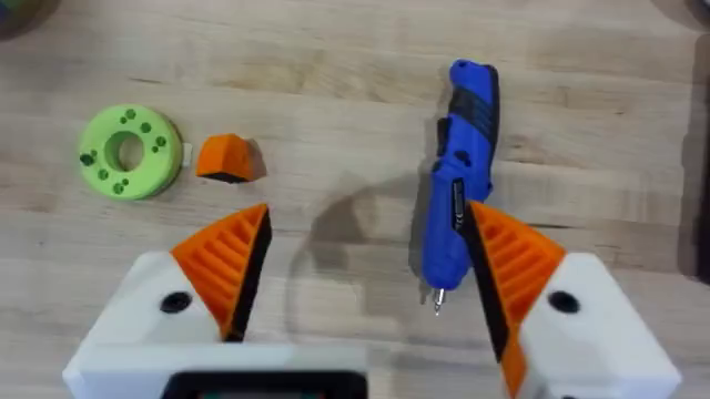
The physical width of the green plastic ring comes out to 0.091 m.
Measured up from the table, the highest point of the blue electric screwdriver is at 0.045 m.
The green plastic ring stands 0.023 m high.
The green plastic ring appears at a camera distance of 0.372 m.
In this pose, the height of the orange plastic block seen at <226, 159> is 0.087 m.
